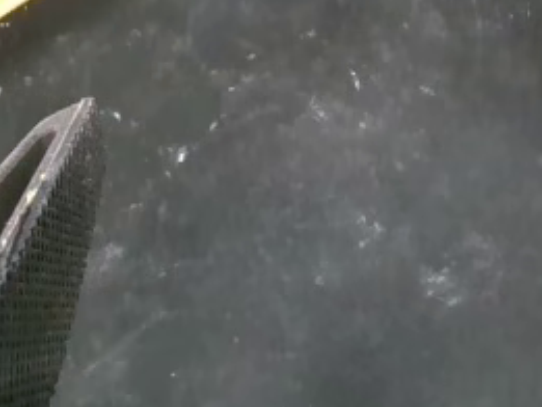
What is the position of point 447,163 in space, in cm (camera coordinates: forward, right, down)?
(35.1, 9.4, -2.2)

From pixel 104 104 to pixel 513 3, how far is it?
0.252 meters

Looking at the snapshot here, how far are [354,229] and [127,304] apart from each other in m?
0.111

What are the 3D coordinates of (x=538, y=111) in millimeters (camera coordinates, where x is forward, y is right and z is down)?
(372, 153, -53)

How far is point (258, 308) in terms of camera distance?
1.015ft

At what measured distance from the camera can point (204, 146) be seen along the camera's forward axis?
32.8 centimetres

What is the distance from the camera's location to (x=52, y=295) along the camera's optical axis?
0.099 meters

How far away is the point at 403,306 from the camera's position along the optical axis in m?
0.322

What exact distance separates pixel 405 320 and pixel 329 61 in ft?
0.460

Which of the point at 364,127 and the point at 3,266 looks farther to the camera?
the point at 364,127

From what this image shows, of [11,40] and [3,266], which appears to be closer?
[3,266]

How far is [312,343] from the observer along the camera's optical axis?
0.308 metres

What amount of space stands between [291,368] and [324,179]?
91 mm

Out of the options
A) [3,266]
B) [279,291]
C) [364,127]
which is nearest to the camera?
[3,266]

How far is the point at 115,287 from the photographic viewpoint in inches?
11.81

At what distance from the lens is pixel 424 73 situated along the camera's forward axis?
366 mm

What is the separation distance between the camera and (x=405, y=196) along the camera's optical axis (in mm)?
340

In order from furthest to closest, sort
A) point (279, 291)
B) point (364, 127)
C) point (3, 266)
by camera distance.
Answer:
point (364, 127)
point (279, 291)
point (3, 266)

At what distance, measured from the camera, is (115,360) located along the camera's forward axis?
291 mm

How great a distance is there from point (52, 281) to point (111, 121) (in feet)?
0.766

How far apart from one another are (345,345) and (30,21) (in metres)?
0.218

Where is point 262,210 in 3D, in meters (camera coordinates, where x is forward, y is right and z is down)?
(0.324, -0.004, 0.003)

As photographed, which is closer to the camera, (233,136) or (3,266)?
(3,266)
